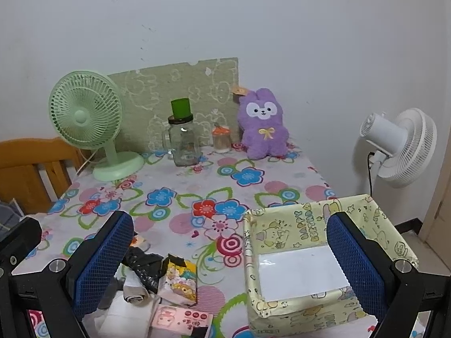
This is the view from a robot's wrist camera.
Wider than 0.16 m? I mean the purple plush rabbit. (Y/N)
N

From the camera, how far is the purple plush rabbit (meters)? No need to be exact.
about 0.69 m

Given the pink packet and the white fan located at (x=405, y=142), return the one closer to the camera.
the pink packet

